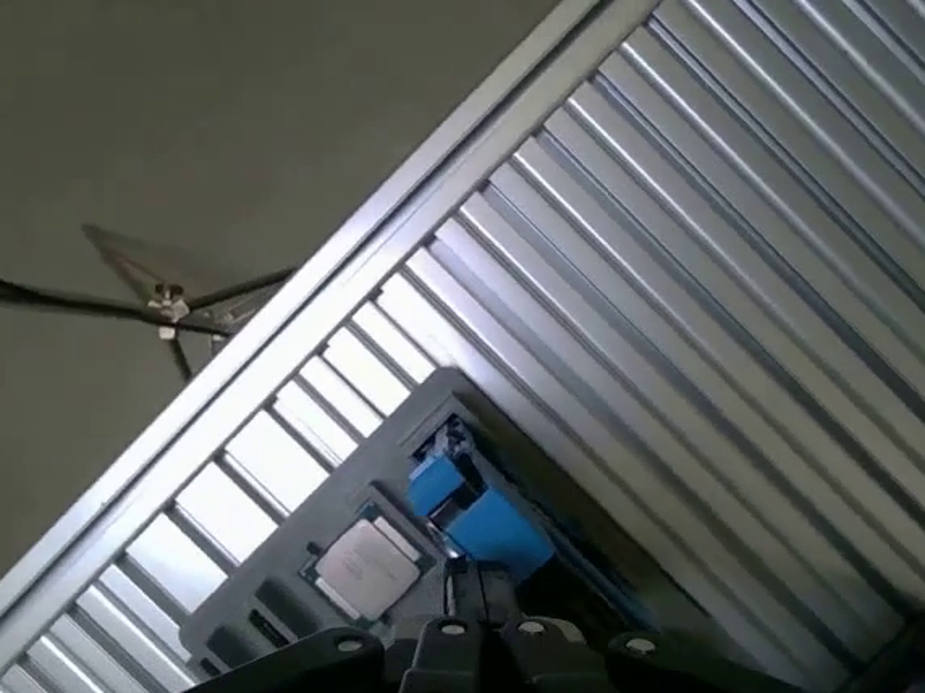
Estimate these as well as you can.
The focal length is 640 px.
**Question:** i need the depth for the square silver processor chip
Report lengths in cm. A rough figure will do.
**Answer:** 32

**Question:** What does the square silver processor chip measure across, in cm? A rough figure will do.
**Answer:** 4

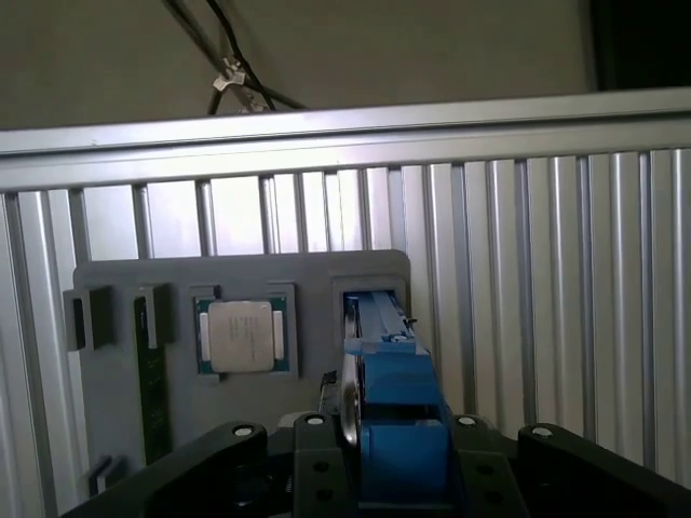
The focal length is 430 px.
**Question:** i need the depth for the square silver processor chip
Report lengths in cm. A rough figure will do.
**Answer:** 25

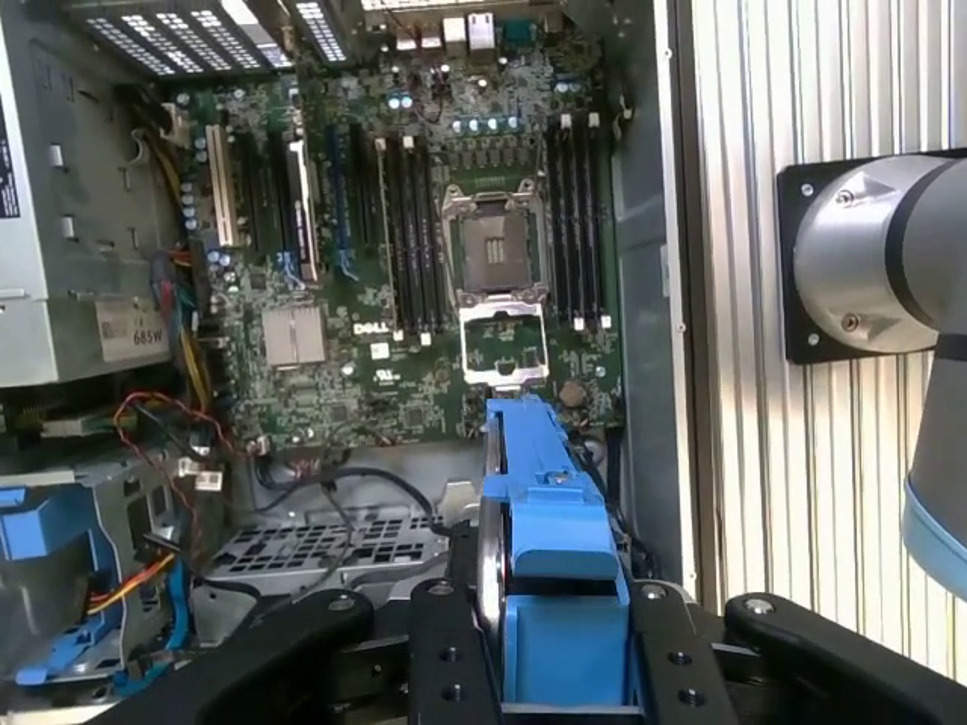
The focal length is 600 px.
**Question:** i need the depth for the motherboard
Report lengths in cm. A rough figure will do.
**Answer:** 46

